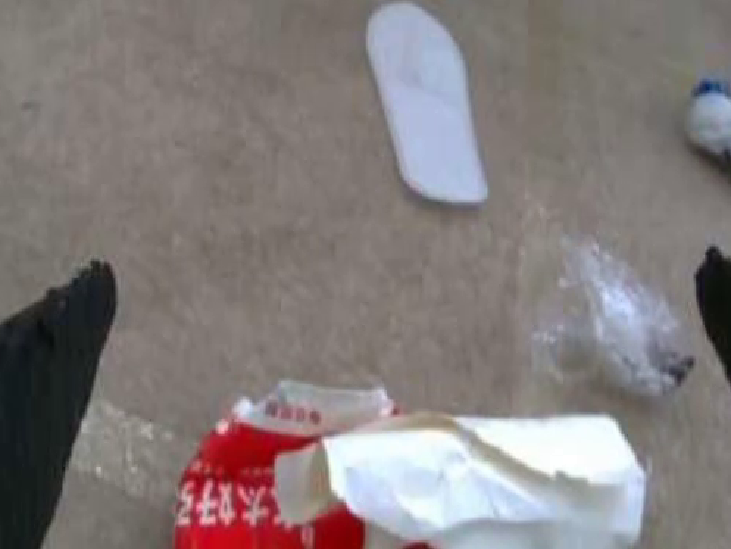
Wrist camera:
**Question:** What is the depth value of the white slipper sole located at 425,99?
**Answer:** 29.2 in, roughly.

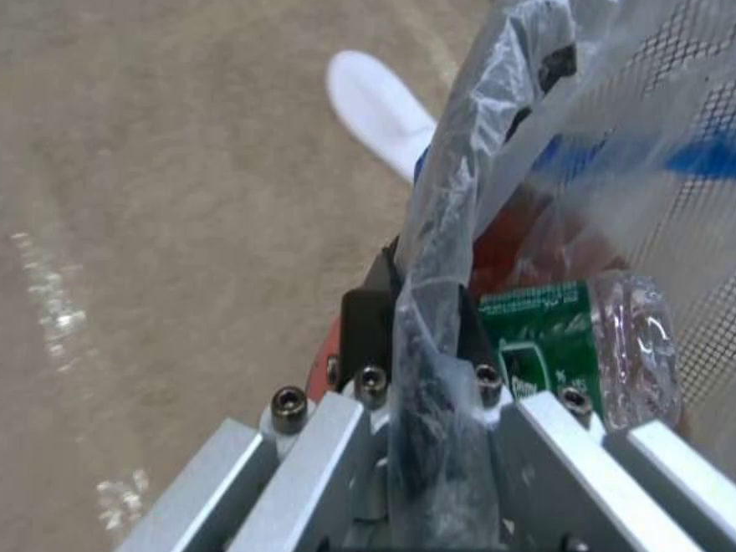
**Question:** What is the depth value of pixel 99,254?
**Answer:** 15.9 in, roughly.

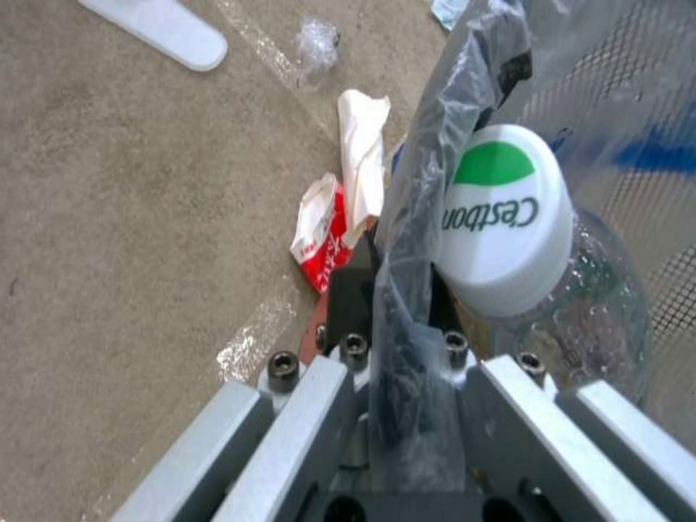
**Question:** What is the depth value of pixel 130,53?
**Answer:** 20.6 in, roughly.

